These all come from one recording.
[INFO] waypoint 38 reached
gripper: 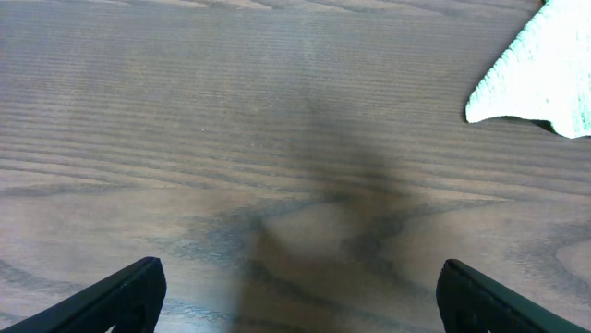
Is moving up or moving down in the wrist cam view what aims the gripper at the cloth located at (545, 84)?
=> Up.
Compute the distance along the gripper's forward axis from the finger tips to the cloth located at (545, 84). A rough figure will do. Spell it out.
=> Seventeen centimetres.
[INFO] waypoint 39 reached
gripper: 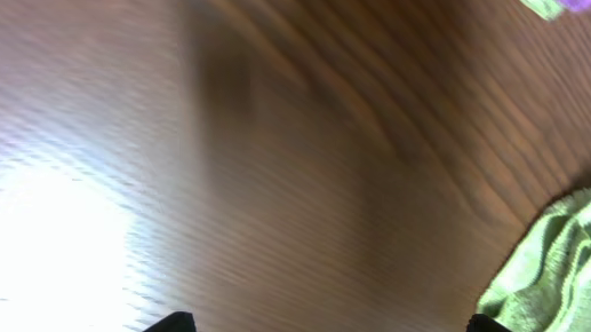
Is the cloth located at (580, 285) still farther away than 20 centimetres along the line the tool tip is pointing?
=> Nope.
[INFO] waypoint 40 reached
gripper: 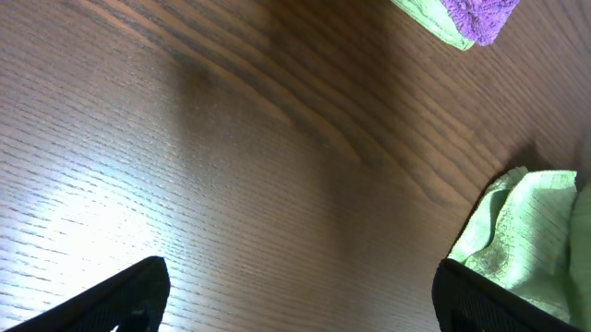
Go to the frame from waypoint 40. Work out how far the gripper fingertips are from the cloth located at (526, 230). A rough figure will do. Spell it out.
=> Twenty-seven centimetres.
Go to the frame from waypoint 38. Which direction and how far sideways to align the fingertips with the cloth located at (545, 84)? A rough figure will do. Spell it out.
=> Right twenty centimetres.
